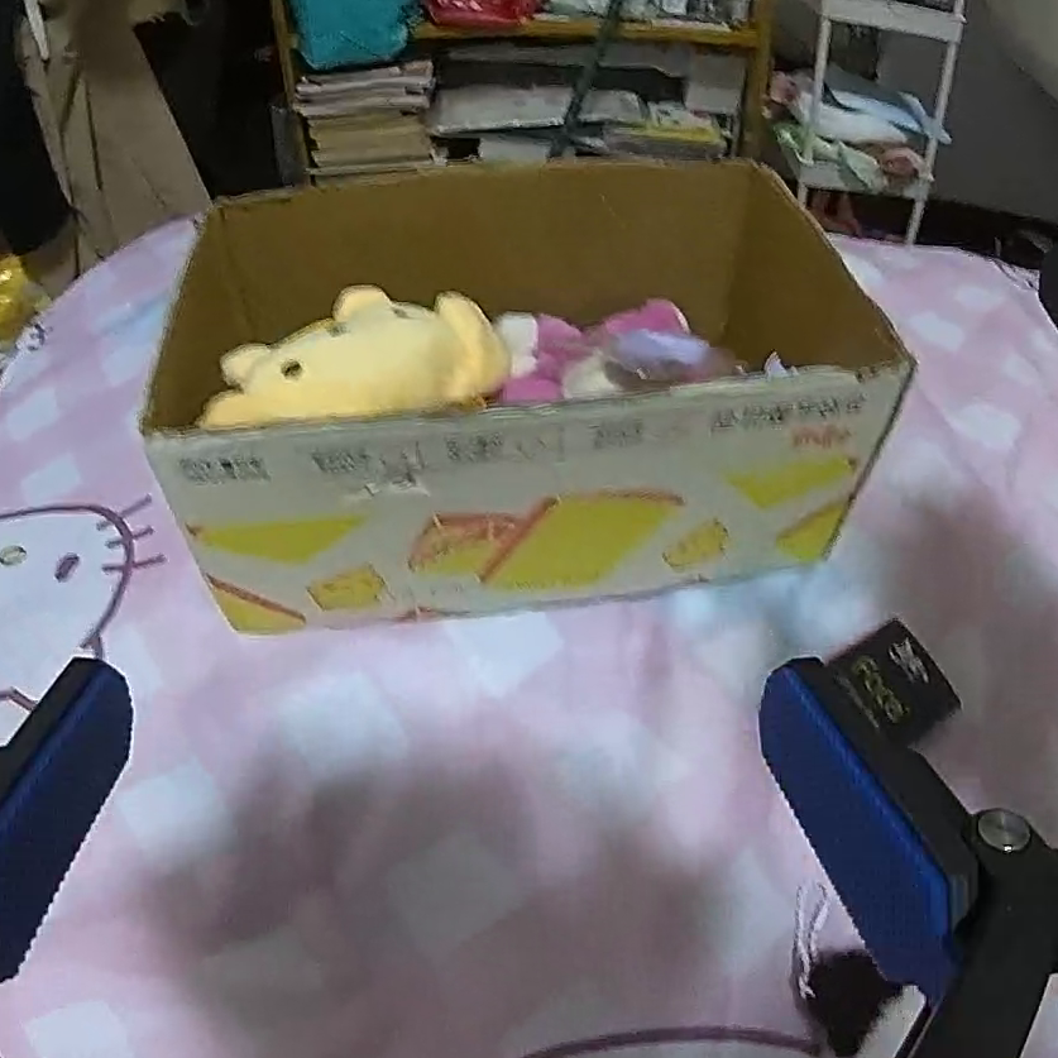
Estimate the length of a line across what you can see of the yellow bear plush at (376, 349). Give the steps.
Real size ~ 9.8 cm
Edges: (222, 362), (500, 340)
Apparent size = sqrt((500 - 222)**2 + (362 - 340)**2) = 279 px
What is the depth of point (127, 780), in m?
0.25
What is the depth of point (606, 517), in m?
0.26
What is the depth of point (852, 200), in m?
1.20
